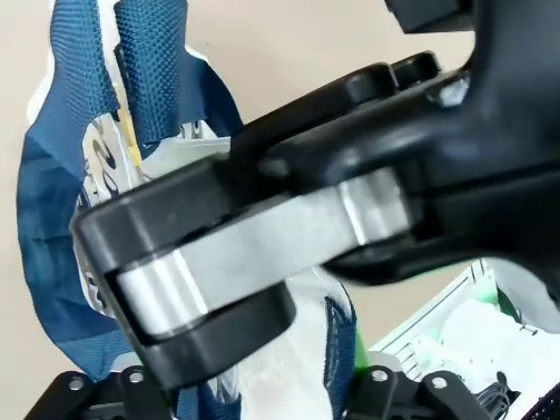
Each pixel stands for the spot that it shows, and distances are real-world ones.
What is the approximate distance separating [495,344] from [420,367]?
0.564 feet

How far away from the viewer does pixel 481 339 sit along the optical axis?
696 mm

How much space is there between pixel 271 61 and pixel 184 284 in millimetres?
364

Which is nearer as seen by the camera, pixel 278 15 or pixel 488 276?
pixel 278 15

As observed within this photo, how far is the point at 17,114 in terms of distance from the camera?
294 mm

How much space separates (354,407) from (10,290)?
34.0cm

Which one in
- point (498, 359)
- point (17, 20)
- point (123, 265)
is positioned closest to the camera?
point (123, 265)

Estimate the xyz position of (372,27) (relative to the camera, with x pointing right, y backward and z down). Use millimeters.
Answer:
(116, -453, -223)

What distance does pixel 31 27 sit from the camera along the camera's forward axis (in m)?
0.288

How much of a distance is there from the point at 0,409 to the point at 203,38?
427 mm

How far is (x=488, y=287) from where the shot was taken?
0.850 metres

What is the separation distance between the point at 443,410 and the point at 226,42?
370 millimetres

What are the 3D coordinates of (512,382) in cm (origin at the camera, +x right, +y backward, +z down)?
(42.7, -60.6, 31.3)

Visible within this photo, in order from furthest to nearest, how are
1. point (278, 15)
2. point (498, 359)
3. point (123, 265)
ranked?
point (498, 359), point (278, 15), point (123, 265)

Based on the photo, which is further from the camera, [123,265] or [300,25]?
[300,25]

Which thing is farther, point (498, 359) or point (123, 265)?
point (498, 359)

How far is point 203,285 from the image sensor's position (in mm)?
76

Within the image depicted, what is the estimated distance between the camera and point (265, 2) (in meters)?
0.388

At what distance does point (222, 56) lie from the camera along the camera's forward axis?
0.373 metres

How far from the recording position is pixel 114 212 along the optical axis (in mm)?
74

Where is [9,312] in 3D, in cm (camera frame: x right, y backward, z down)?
(-24.7, -30.5, 9.6)

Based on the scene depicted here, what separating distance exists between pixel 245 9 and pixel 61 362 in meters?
0.397

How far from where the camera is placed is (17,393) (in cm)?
31.0
